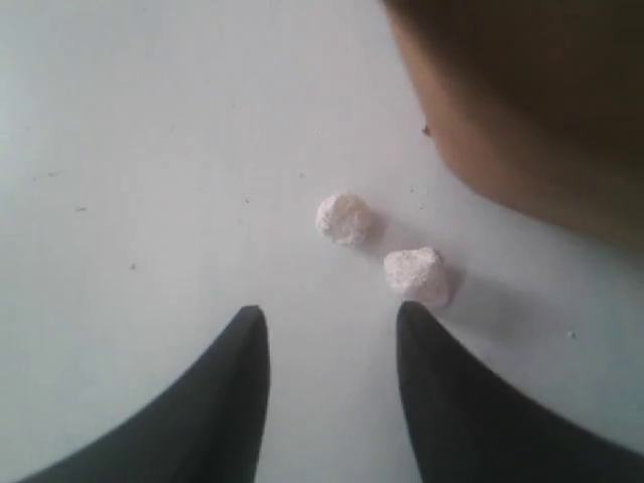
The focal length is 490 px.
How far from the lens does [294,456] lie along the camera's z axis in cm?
15.5

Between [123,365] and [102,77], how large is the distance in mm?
123

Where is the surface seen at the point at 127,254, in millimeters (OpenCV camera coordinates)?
(-72, 11, 187)

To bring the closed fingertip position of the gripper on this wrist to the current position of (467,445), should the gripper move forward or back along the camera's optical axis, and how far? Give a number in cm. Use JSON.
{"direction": "back", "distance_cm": 5.0}

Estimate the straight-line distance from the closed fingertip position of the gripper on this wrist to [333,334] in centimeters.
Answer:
4.5

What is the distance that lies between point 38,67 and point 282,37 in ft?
0.37

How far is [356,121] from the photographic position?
0.618ft

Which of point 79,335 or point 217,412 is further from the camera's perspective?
point 79,335

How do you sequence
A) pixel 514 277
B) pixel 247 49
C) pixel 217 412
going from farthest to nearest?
pixel 247 49
pixel 514 277
pixel 217 412

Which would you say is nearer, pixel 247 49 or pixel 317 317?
pixel 317 317

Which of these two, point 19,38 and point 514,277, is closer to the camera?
point 514,277

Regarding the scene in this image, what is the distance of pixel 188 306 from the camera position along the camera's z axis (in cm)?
17.6

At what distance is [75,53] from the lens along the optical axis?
225 millimetres

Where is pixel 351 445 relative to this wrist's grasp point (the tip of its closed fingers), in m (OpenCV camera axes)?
(0.010, 0.036, 0.034)

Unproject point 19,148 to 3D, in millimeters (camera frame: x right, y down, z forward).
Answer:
(-126, -32, 211)

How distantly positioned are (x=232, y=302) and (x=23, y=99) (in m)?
0.14

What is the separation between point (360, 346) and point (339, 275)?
25mm

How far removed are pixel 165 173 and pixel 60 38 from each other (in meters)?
0.09

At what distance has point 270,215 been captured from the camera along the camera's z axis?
0.598 ft

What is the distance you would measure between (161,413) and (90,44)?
20.2 centimetres

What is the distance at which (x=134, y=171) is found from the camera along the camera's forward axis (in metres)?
0.20

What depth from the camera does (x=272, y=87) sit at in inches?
7.89

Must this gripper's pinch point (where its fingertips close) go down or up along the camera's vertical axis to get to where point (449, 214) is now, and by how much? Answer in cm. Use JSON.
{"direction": "up", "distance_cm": 3.5}

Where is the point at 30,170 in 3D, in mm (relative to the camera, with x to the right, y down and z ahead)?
(-118, -22, 206)

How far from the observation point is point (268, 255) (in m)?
0.18

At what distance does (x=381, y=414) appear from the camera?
15.5 cm

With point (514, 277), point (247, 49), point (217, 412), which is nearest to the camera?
point (217, 412)
